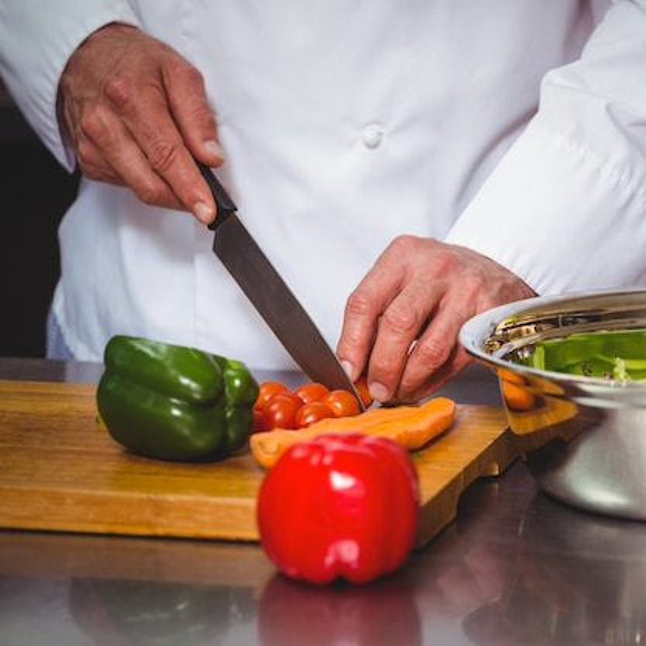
> Tell me the distance from the viewpoint to the knife at [273, 293]. Give it in metres. Format: JSON
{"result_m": 1.43}
> What's the camera's distance to the sliced carrot at [366, 422] in metres? Format: JSON
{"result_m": 1.30}
> Tell me if the green bell pepper at [174, 400] is nearer to the camera than 1.8 m. Format: JSON
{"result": true}
> What's the spatial distance between the green bell pepper at [174, 400] and the sliced carrot at [366, 422] in metres? Format: JSON
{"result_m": 0.11}
> is the red bell pepper at [340, 508] nearer to camera compared to the spot at [75, 271]
Format: JSON
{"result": true}
> The spot at [392, 44] — depth in metres? Format: JSON
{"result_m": 1.52}
> Of the spot at [254, 332] and the spot at [332, 488], is the latter farther from the camera? Format: JSON
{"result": false}
> what's the real distance the spot at [254, 332] to the knife at [273, 293]
Give it in metres. Format: JSON
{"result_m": 0.15}
